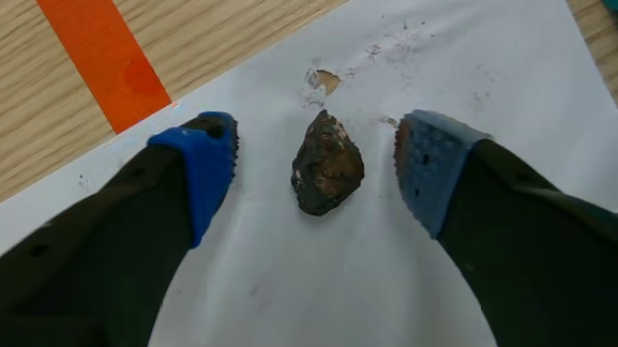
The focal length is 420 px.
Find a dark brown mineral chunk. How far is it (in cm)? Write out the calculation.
Location: (329, 163)
Edges: (301, 146), (349, 194)
Size in the image = √((349 - 301)² + (194 - 146)²) = 68 px
Actual size ≈ 1.8 cm
Distance = focal length × actual size / size in the image = 420 × 1.8 / 68 = 11.1 cm
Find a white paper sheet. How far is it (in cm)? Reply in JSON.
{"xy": [469, 36], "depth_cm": 12.4}
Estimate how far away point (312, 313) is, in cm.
13.2
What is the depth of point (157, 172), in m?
0.09
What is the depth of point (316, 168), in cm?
10.8
